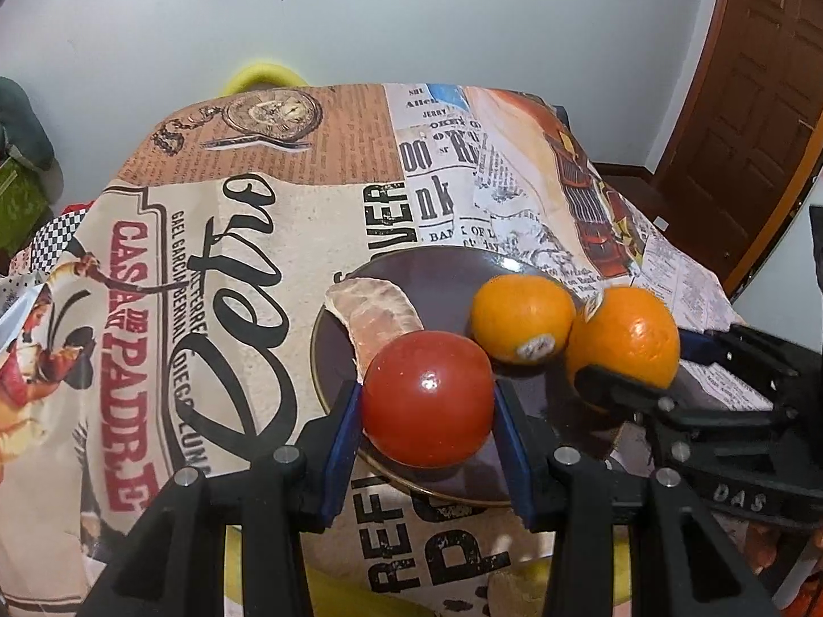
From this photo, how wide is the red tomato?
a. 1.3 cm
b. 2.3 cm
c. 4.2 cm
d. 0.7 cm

c

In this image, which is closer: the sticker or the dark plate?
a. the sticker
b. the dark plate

a

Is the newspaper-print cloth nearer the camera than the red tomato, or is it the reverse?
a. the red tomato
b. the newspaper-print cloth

a

